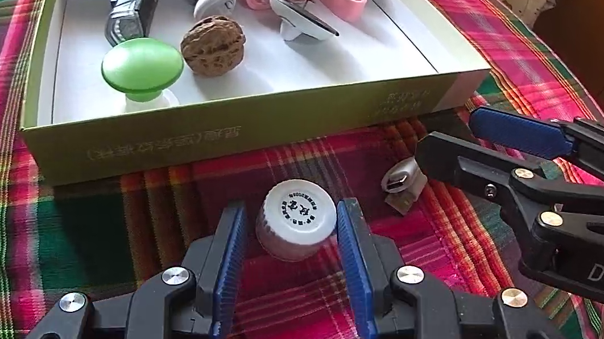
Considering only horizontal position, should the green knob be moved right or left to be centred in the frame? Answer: right
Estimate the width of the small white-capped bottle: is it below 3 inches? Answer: Yes.
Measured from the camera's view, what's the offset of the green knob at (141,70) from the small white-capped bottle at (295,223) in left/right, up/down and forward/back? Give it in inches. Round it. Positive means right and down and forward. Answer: (-2, -2, 0)
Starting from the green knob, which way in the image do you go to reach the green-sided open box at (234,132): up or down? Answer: down
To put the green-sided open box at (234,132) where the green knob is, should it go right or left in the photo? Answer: left
